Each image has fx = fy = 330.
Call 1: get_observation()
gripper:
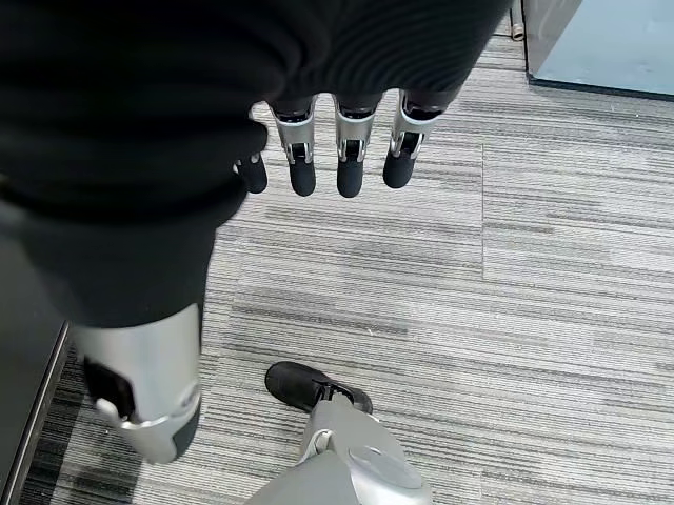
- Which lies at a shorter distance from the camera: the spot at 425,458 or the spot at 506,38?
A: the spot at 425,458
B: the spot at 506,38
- A: the spot at 425,458
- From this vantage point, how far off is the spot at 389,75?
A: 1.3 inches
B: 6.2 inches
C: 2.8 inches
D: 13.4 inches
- C: 2.8 inches
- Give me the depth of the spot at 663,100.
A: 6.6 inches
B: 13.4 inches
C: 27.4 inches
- C: 27.4 inches
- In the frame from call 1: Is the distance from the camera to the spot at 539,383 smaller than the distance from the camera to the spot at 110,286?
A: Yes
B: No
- B: No
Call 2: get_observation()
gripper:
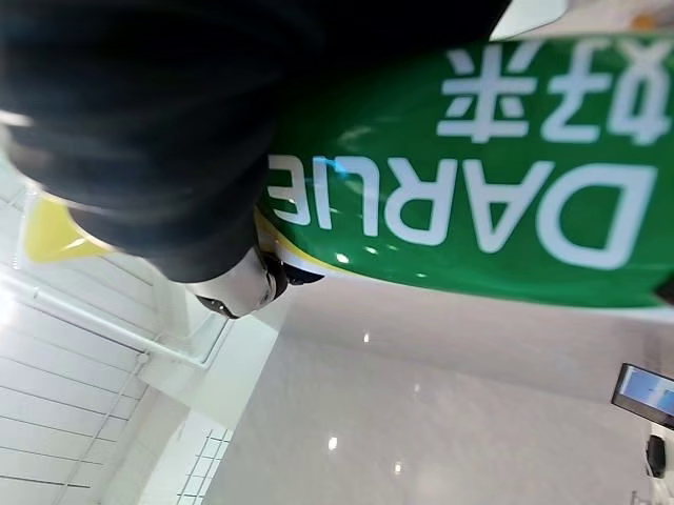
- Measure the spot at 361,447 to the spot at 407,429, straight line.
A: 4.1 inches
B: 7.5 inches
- B: 7.5 inches
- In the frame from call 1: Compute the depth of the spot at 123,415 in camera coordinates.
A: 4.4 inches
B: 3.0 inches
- B: 3.0 inches
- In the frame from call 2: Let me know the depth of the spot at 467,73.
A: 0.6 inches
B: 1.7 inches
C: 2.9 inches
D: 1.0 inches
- C: 2.9 inches
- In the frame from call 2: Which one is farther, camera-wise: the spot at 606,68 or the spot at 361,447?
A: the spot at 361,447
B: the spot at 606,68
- A: the spot at 361,447
